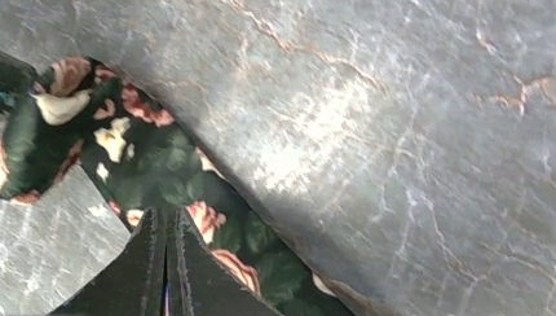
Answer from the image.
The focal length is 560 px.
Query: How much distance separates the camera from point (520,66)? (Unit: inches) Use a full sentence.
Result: Point (520,66) is at a depth of 5.9 inches.
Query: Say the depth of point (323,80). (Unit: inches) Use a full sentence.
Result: Point (323,80) has a depth from the camera of 6.5 inches.
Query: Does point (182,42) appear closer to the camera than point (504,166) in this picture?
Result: nope
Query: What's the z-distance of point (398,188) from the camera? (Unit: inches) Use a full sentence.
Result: The image puts point (398,188) at a depth of 6.2 inches.
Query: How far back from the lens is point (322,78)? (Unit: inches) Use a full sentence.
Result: The image puts point (322,78) at a depth of 6.5 inches.
